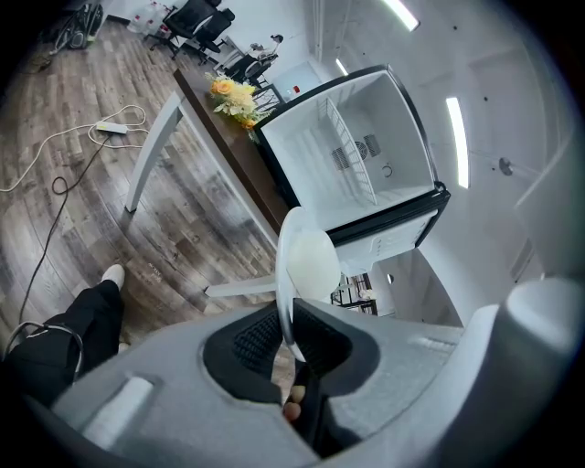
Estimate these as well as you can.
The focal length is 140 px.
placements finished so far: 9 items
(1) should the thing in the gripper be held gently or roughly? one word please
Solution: gently
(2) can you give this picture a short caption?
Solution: a gripper holds up a white plate near an open, empty white-lined appliance on a table.
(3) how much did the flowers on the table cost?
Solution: i can't tell what they cost from a photo.
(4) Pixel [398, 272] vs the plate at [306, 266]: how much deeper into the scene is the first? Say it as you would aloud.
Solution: one hundred forty-five inches
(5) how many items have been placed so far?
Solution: 9 items so far
